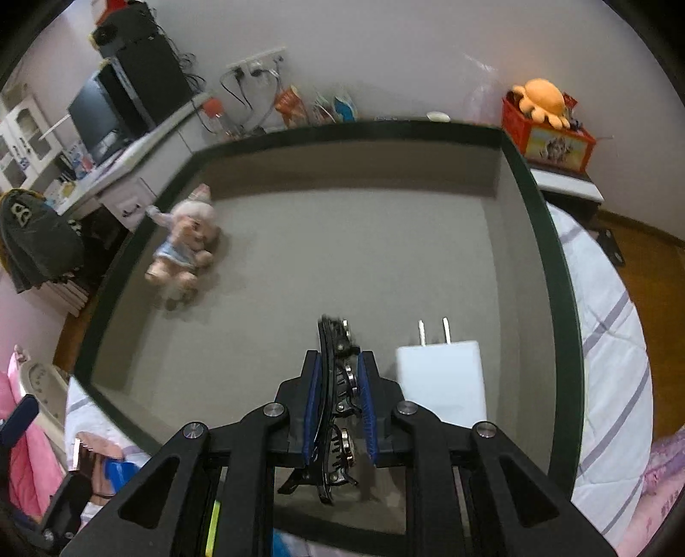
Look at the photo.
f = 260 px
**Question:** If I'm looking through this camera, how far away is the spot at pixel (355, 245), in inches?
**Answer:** Roughly 6.8 inches.

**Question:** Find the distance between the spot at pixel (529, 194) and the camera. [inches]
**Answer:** Roughly 4.3 inches.

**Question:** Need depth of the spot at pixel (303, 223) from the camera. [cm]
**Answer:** Roughly 19.3 centimetres.

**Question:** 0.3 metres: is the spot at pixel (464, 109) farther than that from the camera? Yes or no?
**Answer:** Yes.

